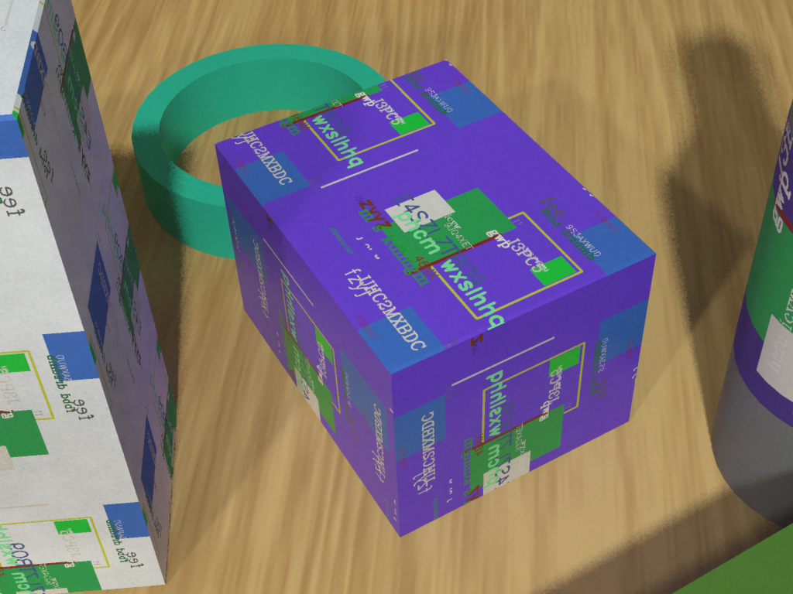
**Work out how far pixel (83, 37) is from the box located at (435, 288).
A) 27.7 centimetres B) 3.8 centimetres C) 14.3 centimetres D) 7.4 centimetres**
A)

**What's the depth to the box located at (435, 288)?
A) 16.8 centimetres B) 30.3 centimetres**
B)

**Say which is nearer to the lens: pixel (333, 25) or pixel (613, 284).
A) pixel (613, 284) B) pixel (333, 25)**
A)

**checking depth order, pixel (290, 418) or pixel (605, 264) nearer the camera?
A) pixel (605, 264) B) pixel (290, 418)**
A)

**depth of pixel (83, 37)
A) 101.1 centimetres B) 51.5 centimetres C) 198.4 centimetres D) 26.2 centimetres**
B)

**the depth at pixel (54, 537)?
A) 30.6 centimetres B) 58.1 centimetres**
A)

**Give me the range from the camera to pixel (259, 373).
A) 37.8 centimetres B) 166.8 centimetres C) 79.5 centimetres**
A)

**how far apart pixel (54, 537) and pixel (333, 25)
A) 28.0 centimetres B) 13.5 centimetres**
A)

